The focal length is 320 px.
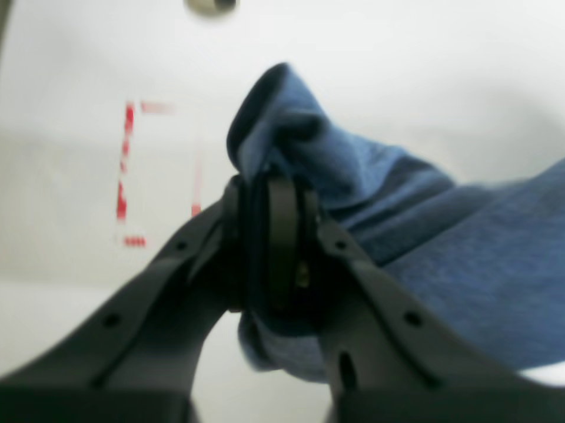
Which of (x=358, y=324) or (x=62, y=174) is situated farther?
(x=62, y=174)

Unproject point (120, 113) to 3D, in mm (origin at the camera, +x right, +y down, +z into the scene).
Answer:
(-179, -109, 344)

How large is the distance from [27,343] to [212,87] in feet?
1.055

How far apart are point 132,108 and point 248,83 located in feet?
0.434

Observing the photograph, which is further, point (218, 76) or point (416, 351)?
point (218, 76)

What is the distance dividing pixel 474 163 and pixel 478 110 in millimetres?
65

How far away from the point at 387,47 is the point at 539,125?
19.3cm

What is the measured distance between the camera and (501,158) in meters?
0.365

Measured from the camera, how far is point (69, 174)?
32.4cm

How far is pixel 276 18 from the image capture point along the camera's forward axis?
0.387m

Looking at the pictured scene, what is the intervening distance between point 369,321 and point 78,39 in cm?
45.0

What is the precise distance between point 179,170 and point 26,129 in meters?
0.174

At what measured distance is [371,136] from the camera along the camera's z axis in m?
0.362

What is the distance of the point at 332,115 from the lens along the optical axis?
1.196 ft

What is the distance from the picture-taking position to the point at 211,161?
0.340 metres

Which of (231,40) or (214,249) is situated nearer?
(214,249)

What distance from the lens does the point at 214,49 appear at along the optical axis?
1.217 feet

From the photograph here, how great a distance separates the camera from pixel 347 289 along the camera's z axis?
3.10 inches

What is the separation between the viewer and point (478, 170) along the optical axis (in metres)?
0.361

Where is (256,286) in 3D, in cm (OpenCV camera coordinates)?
(-0.8, 2.3, 9.8)

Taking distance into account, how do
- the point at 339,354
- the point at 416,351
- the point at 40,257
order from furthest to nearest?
the point at 40,257
the point at 339,354
the point at 416,351

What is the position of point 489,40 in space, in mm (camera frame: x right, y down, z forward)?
(249, -208, 399)

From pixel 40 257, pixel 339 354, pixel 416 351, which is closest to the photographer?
pixel 416 351
